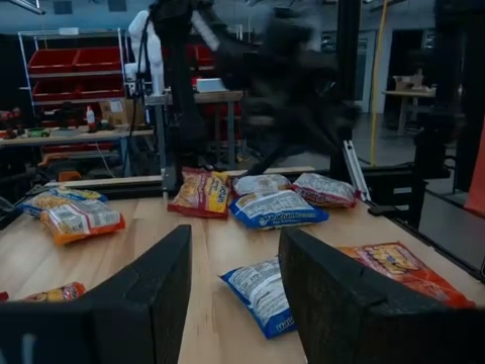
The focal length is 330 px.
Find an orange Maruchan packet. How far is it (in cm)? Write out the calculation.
Position in the image: (199, 201)
Opposite edges: (180, 190), (227, 197)
Size in the image = sqrt((227 - 180)^2 + (197 - 190)^2) = 48 px
Actual size: about 9.9 cm
Depth = focal length * actual size / size in the image = 330 * 9.9 / 48 = 68.1 cm
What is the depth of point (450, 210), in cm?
298.2
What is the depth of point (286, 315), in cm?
33.5
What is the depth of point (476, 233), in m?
2.507
